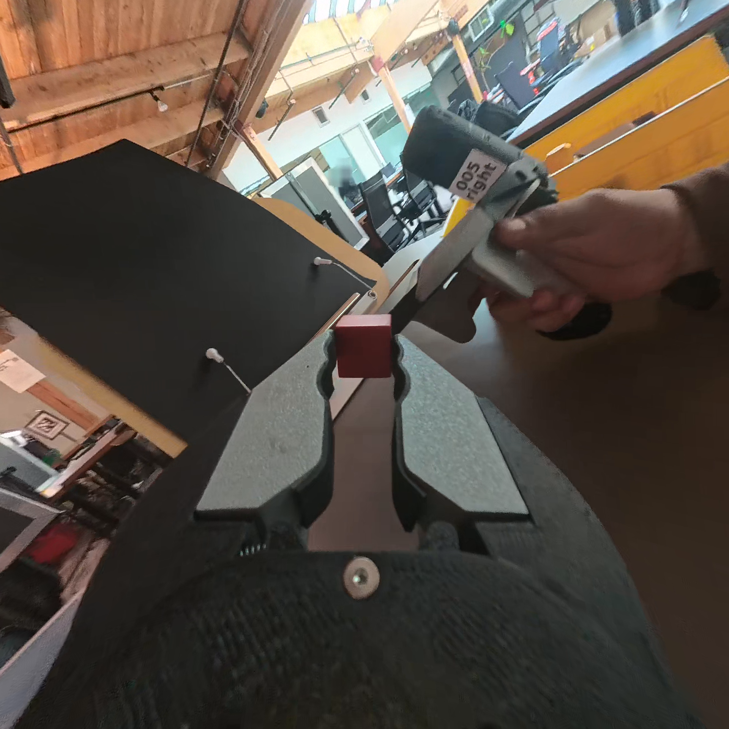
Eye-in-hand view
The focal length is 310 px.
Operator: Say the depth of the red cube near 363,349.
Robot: 14 centimeters.
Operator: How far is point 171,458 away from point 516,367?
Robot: 189 centimeters.
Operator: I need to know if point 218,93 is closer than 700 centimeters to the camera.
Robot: Yes.
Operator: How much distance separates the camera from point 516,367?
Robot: 27 centimeters.
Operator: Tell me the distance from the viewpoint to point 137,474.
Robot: 327 centimeters.
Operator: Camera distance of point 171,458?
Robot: 166 centimeters.
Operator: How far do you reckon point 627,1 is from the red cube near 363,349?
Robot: 298 centimeters.
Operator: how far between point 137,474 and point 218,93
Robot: 570 centimeters.
